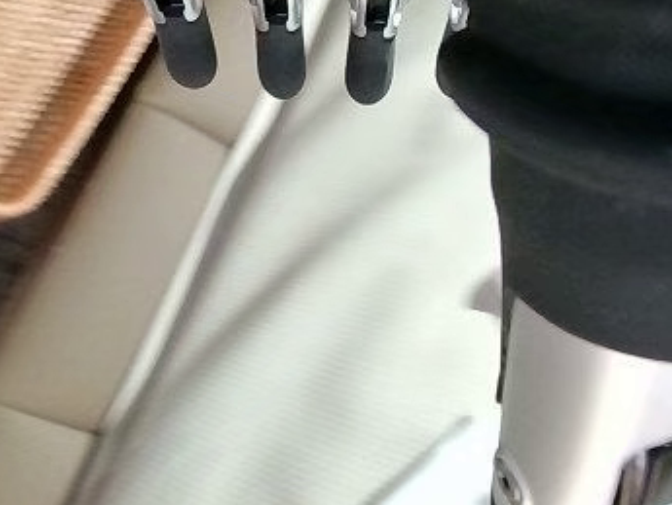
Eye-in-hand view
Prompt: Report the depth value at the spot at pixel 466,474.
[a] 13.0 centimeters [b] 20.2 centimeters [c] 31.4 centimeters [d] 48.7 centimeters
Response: [c] 31.4 centimeters

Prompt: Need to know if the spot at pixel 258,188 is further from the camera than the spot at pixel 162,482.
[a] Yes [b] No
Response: [a] Yes

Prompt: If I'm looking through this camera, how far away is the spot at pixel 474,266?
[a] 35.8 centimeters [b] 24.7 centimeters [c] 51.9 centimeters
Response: [a] 35.8 centimeters

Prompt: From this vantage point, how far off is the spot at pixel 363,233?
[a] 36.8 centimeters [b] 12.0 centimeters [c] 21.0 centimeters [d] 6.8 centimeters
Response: [a] 36.8 centimeters

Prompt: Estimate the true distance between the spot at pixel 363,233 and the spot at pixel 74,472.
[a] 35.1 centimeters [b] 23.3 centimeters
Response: [b] 23.3 centimeters

